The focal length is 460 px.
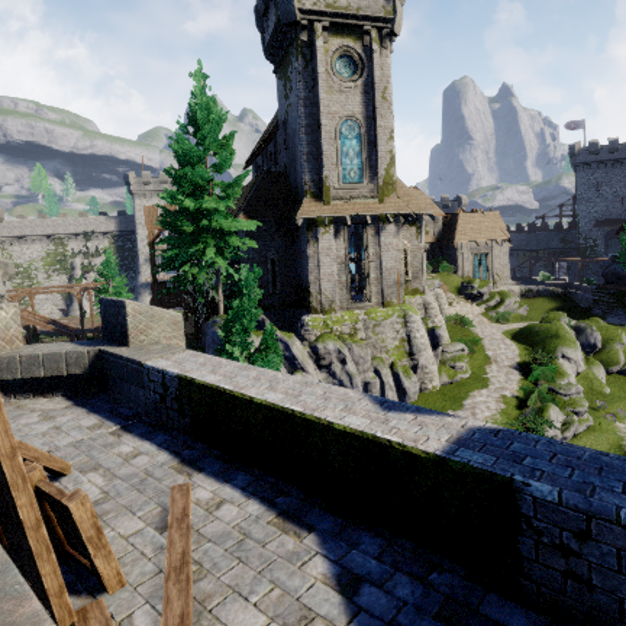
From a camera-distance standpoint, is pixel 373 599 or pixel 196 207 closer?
pixel 373 599

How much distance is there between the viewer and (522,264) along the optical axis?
228 feet

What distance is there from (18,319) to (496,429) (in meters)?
10.3

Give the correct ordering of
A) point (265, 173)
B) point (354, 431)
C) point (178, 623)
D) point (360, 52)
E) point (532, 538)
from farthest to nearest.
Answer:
1. point (265, 173)
2. point (360, 52)
3. point (354, 431)
4. point (178, 623)
5. point (532, 538)

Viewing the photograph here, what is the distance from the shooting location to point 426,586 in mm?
4503

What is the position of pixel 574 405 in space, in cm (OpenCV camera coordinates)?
(1452, 498, 2509)

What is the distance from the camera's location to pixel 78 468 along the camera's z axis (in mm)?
7535

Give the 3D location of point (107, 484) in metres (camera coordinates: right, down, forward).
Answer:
(-2.71, 2.24, 6.96)

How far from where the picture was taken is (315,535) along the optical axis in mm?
5395

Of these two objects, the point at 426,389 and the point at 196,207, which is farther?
the point at 426,389

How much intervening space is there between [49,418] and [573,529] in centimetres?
915

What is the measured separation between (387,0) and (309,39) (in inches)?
206

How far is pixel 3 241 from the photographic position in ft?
254

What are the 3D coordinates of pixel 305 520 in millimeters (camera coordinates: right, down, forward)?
(-47, 2315, 5680)

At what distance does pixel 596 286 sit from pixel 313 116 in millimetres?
40961

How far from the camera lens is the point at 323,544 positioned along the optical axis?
17.2 ft

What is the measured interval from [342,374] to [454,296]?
79.6ft

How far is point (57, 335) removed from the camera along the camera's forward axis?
224ft

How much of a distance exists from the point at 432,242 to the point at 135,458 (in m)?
47.1

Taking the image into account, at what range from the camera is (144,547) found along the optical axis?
5.57 meters

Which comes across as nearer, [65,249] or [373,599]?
[373,599]

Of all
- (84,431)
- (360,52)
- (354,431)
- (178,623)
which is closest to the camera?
(178,623)

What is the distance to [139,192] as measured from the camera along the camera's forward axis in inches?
3058
